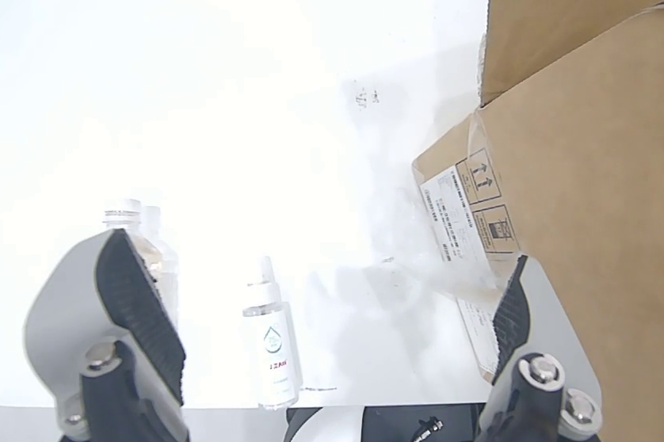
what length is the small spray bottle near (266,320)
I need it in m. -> 0.127 meters
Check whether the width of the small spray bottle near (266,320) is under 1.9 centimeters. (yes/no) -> No
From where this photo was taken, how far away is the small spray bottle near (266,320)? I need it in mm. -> 338 millimeters
